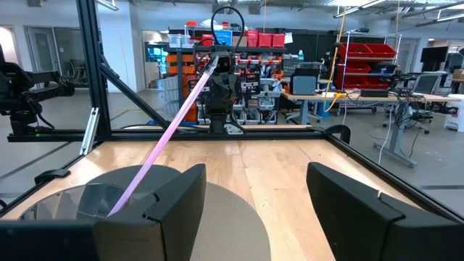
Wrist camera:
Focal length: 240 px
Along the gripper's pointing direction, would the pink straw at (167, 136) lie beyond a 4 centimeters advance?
yes
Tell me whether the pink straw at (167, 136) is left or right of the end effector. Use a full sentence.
In this image, the pink straw at (167, 136) sits on the gripper's left.
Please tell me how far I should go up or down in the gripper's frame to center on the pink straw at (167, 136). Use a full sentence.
The up/down offset of the pink straw at (167, 136) from the tool axis, in gripper coordinates, is 2.5 centimeters down.
